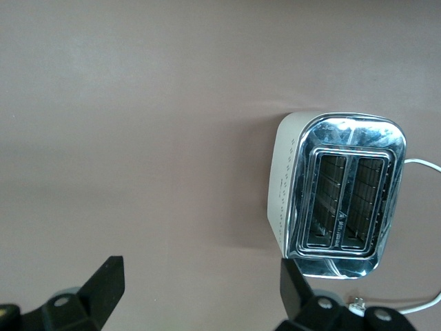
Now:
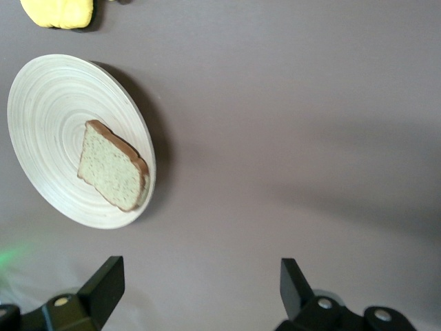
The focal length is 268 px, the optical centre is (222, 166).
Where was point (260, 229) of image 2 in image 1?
[110, 207]
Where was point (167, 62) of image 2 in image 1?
[18, 91]
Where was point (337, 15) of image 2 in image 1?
[127, 57]
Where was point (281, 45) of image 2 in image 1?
[97, 75]
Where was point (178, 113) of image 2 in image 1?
[33, 127]
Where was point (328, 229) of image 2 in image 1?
[156, 196]
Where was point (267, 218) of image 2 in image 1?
[113, 197]
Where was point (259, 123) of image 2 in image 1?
[93, 127]
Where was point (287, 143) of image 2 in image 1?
[115, 139]
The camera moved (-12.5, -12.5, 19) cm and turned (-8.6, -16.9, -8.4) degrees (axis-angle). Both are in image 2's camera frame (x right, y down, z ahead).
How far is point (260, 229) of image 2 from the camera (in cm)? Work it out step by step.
Same point in image 1: (110, 207)
Lens distortion: small
Corrected for the turn = (110, 207) rotated by (8.6, 16.9, 8.4) degrees = (194, 155)
Shift in y = 155 − 229 = -74 px
Pixels from centre = 155 − 166 = -11 px
Depth = (focal length × move down − pixels from centre × move ahead) ÷ shift = (268 × (-12.5) − (-11) × 19) ÷ (-74) = (-3350 − (-209)) ÷ (-74) = -3141 ÷ (-74) = 42.4 cm
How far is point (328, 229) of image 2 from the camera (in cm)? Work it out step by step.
Same point in image 1: (156, 196)
Lens distortion: small
Corrected for the turn = (156, 196) rotated by (8.6, 16.9, 8.4) degrees = (236, 151)
Shift in x = 236 − 328 = -92 px
Pixels from centre = 236 − 222 = 14 px
Depth = (focal length × move right − pixels from centre × move ahead) ÷ shift = (268 × (-12.5) − 14 × 19) ÷ (-92) = (-3350 − 266) ÷ (-92) = -3616 ÷ (-92) = 39.3 cm
